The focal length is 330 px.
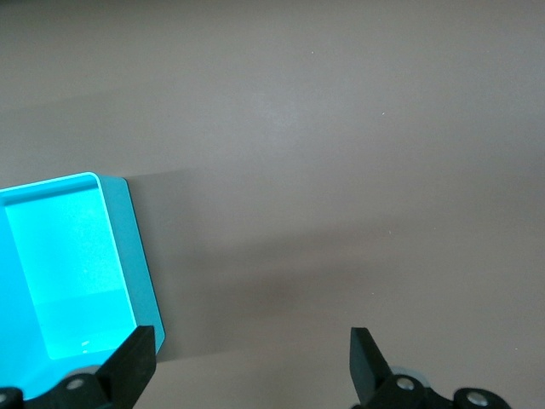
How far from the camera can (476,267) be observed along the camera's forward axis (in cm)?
56.7

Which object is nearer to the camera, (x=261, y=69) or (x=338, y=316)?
(x=261, y=69)

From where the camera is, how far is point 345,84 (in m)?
0.53

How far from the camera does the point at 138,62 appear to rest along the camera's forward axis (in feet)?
1.75

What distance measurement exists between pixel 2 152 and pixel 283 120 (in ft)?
1.58

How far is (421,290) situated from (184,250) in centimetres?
41.9

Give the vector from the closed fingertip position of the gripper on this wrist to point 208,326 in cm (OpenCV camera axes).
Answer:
(-11.0, 15.1, 42.7)

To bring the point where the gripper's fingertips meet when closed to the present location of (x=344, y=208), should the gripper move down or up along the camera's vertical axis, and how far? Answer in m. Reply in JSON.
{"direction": "up", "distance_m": 0.062}

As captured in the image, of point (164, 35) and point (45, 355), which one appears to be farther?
point (45, 355)

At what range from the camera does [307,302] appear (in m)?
0.58

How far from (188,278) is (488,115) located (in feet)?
1.88

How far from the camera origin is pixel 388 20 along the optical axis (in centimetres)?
51.9

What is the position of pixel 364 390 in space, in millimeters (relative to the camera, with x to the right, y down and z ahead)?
(34, 69, 124)

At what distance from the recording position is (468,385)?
1.954 ft

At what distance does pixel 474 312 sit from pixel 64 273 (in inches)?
28.76

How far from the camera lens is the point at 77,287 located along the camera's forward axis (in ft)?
1.92

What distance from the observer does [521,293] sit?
57.1 centimetres

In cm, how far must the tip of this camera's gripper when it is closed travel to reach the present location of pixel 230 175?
41.3

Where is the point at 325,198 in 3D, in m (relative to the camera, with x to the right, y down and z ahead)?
(0.085, -0.016, 0.557)

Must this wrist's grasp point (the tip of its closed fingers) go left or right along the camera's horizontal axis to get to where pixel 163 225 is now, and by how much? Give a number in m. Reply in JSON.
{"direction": "left", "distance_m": 0.182}

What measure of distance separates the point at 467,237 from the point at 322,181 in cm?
26.8

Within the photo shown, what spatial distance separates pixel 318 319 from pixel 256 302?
0.11 m

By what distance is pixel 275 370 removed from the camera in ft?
1.97

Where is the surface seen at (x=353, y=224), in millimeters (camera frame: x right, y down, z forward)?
(134, 28, 562)

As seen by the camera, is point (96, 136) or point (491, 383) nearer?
point (96, 136)
